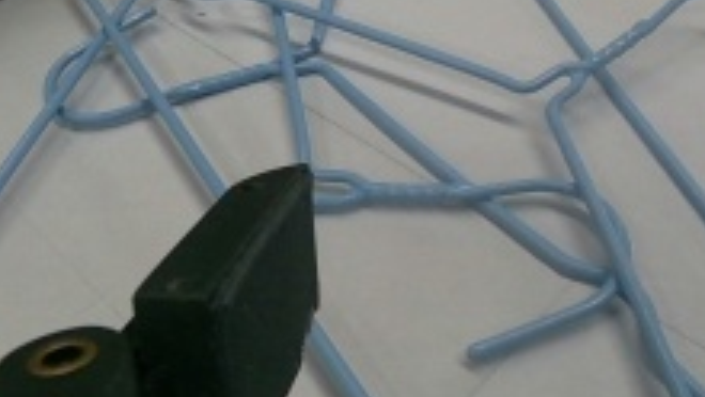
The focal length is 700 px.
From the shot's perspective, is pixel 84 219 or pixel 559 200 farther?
pixel 84 219

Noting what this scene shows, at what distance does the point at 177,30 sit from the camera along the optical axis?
0.301m

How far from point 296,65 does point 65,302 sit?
11.4cm

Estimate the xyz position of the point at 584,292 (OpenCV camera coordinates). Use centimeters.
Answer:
(6.5, 2.6, 18.7)

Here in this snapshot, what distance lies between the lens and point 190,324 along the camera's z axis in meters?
0.070

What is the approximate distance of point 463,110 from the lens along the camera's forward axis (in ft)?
0.798

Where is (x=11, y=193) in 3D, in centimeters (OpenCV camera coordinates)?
(-11.1, -0.2, 25.1)

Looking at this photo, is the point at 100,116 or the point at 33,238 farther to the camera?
the point at 100,116

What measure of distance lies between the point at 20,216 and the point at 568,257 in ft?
0.572

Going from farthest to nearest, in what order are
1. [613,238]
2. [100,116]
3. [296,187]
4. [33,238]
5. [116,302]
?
[100,116], [33,238], [116,302], [613,238], [296,187]

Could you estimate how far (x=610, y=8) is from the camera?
26.9 centimetres

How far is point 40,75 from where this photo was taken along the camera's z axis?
0.965ft

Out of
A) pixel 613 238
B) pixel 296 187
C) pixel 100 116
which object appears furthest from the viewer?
pixel 100 116

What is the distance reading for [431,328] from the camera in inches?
7.44

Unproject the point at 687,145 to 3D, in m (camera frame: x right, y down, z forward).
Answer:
(0.110, -0.017, 0.215)

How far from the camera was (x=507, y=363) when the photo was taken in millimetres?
177

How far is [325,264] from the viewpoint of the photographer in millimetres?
210

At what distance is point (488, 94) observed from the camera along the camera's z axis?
247mm

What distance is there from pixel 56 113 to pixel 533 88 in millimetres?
172

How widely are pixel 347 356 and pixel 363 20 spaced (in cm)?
15.3

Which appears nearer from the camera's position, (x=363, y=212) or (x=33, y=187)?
(x=363, y=212)

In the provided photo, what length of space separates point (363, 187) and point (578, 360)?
0.087m

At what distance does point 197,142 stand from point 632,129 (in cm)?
15.0
